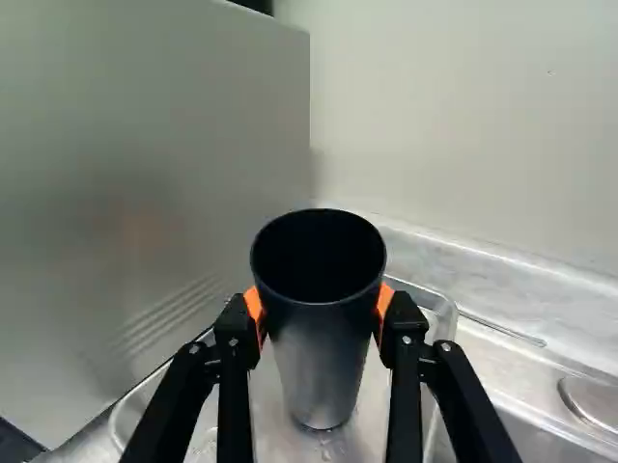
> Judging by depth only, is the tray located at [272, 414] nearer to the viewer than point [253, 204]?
yes
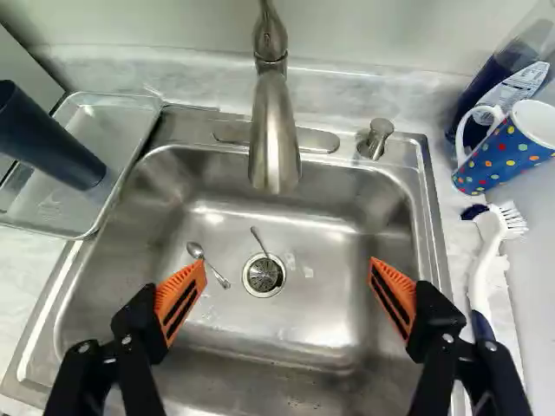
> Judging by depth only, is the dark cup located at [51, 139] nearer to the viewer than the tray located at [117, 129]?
yes
